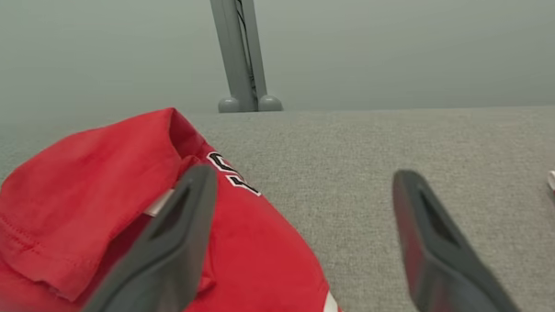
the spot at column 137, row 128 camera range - 28.8 cm
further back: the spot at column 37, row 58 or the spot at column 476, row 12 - The spot at column 37, row 58
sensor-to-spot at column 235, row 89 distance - 75.6 cm
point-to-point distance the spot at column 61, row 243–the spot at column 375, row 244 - 17.4 cm
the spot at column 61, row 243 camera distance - 23.2 cm
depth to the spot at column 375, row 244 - 27.3 cm
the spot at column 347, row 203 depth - 30.9 cm
